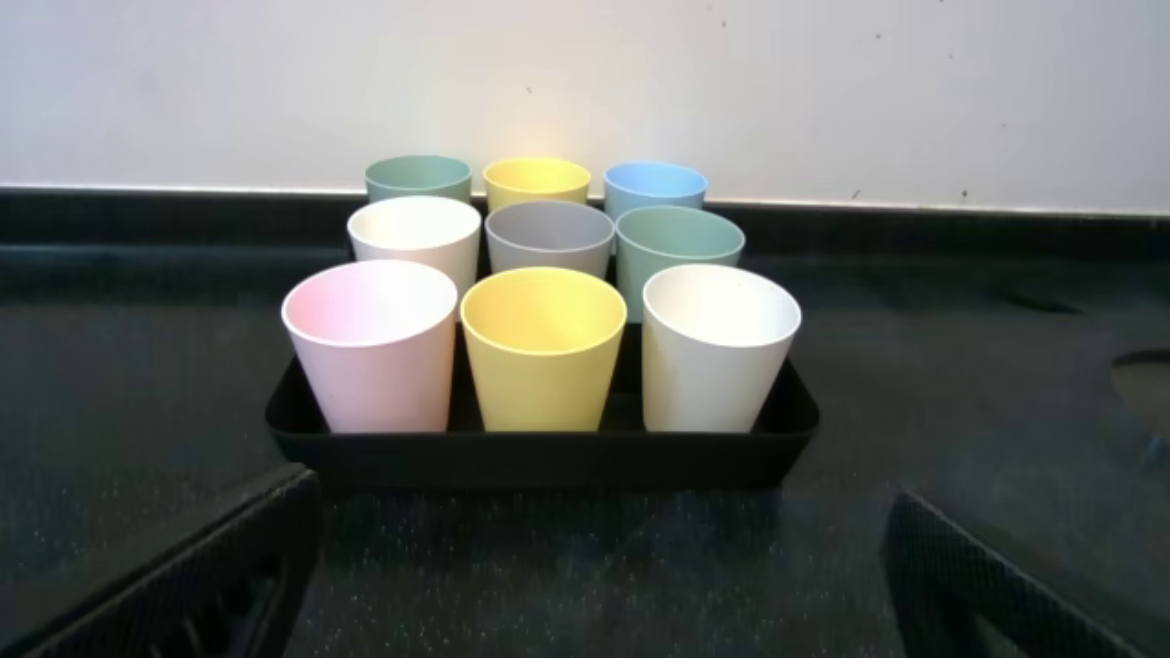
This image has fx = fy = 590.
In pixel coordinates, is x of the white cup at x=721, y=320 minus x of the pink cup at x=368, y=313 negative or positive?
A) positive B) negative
A
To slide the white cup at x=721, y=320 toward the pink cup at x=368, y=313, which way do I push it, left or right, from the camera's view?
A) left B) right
A
